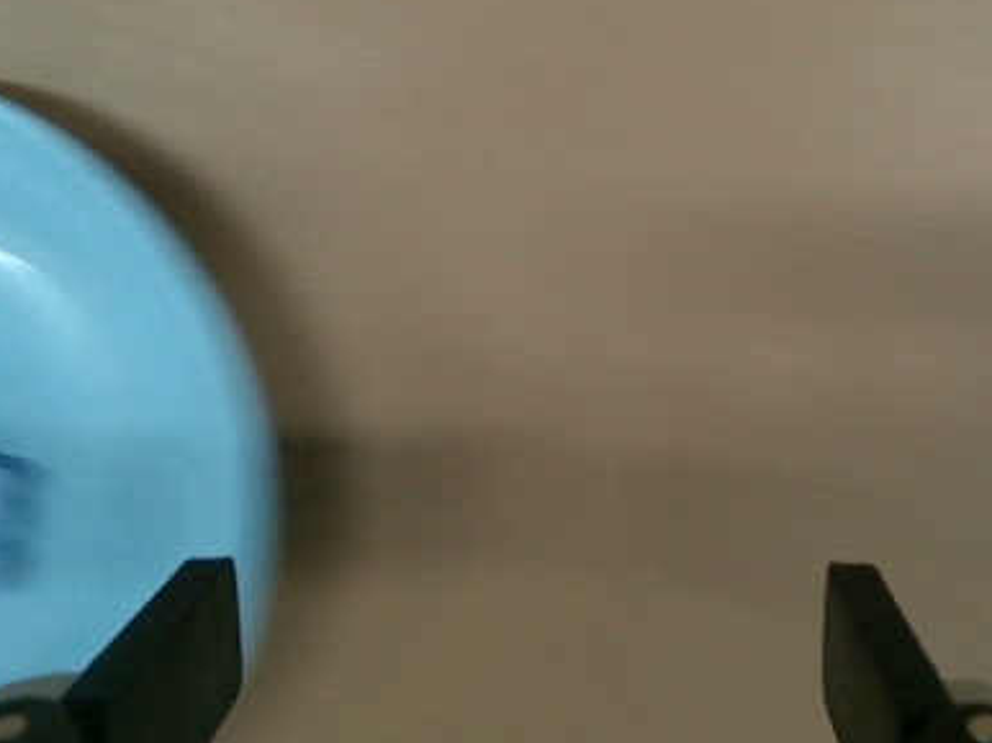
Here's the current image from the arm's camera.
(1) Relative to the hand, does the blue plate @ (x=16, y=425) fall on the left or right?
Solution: left
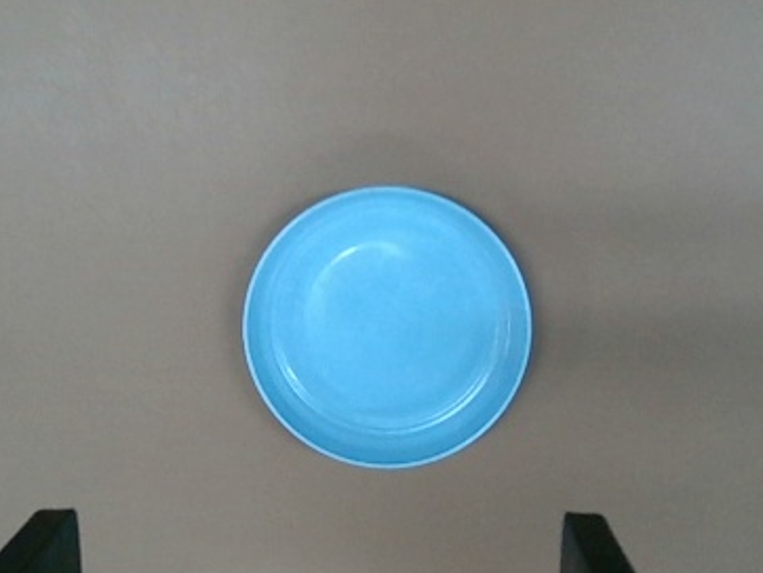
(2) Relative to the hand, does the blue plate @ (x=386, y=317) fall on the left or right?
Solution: right
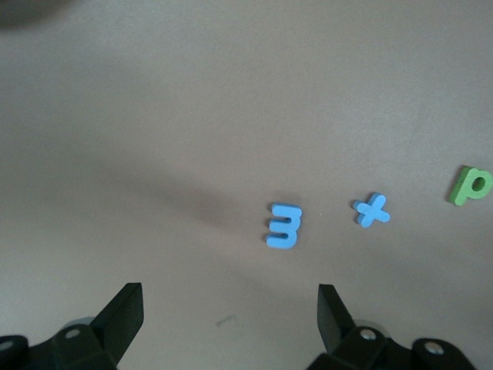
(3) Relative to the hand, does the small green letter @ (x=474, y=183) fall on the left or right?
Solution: right
